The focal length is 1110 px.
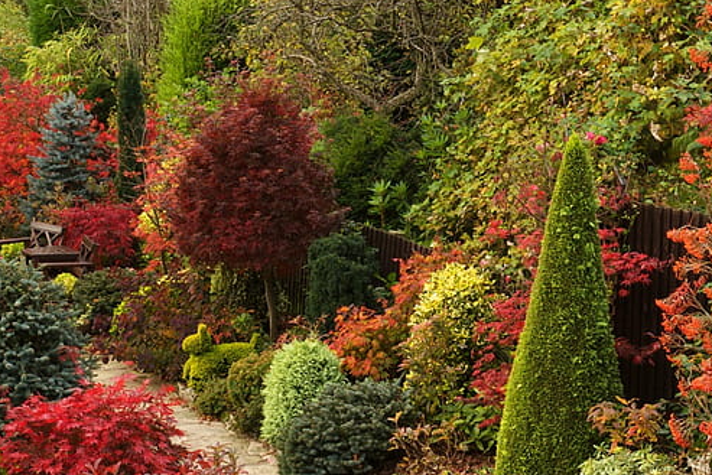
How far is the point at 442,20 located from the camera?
1379cm

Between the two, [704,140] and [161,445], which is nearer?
[704,140]

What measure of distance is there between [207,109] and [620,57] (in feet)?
24.8

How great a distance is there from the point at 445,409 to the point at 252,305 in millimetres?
5043

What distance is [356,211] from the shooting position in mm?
13354

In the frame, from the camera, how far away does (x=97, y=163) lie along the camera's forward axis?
1952 cm

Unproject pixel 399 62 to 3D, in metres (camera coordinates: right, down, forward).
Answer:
(0.56, -2.26, 14.35)

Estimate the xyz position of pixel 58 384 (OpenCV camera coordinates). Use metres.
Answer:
(-2.21, 1.10, 8.39)

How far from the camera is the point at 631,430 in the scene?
22.8ft

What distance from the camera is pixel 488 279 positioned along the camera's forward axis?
950 cm

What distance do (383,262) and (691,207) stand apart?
435 centimetres

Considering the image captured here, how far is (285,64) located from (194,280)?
10.6 ft

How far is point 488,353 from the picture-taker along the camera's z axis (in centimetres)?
914

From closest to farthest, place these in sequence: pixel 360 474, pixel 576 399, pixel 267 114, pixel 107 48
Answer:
1. pixel 576 399
2. pixel 360 474
3. pixel 267 114
4. pixel 107 48

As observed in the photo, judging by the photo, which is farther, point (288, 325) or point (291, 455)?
point (288, 325)

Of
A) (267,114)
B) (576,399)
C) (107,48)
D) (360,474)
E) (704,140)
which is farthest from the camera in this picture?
(107,48)

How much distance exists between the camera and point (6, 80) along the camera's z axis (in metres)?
22.1

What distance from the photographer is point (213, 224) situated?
1207 cm

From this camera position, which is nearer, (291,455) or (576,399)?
(576,399)

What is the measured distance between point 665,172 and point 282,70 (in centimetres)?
734

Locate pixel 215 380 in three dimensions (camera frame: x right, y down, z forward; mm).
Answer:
(-1477, 1514, 11791)

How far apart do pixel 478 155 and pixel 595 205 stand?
169 inches

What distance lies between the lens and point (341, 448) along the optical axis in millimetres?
8973
